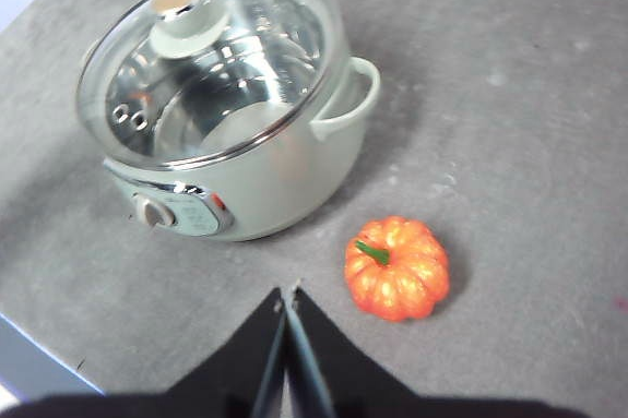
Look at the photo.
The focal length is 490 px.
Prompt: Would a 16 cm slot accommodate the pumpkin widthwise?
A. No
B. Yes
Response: B.

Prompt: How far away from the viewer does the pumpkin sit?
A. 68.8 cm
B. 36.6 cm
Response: B.

